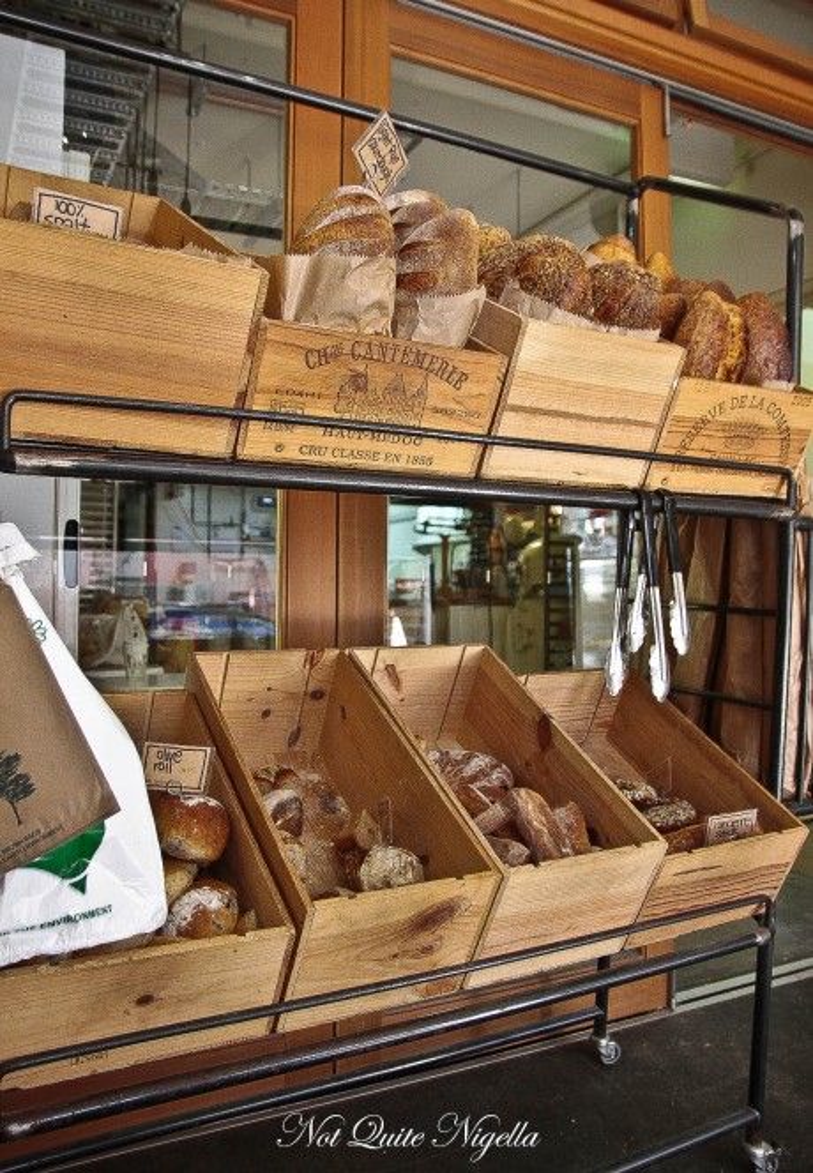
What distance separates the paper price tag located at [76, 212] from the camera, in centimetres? 133.5
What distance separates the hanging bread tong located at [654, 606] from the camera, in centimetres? 160.2
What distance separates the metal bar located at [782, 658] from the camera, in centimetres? 179.0
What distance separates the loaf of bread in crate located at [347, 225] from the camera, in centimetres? 140.9
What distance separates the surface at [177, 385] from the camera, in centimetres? 130.1
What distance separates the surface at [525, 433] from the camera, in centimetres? 152.4
